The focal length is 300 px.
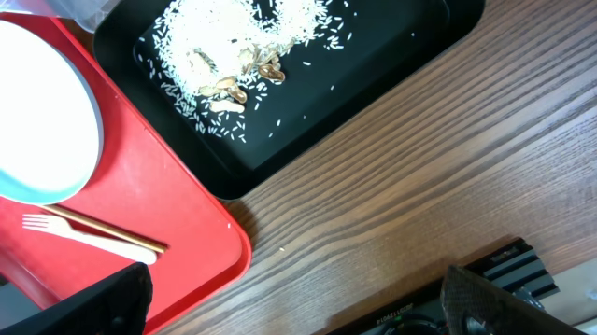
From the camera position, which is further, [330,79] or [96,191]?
[96,191]

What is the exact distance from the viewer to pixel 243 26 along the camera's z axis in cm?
26.9

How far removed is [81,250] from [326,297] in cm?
30.5

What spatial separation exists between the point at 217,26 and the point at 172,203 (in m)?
0.19

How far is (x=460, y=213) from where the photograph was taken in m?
0.31

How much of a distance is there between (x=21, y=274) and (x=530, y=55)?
0.62 meters

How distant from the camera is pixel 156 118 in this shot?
11.48 inches

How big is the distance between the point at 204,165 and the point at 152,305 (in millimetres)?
219

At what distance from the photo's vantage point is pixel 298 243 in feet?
1.11

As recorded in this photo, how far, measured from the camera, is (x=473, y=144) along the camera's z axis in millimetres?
286

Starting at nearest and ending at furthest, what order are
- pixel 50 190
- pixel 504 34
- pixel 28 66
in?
pixel 504 34, pixel 28 66, pixel 50 190

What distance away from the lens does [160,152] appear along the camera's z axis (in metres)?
0.32

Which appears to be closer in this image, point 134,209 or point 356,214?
point 356,214

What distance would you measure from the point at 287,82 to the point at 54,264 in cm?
37.7

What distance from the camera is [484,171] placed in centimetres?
29.3

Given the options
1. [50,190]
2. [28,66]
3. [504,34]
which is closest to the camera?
[504,34]

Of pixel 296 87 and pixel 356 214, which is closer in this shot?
pixel 296 87

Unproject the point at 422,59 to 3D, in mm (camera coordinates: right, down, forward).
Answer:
(102, -89, 248)

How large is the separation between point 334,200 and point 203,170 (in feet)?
0.45

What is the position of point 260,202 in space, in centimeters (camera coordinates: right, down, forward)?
(-4.1, 3.8, 32.7)

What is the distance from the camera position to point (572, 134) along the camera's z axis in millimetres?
275

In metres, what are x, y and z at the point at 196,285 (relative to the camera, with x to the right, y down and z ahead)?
(-0.124, 0.143, 0.367)

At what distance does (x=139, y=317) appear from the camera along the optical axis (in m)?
0.09
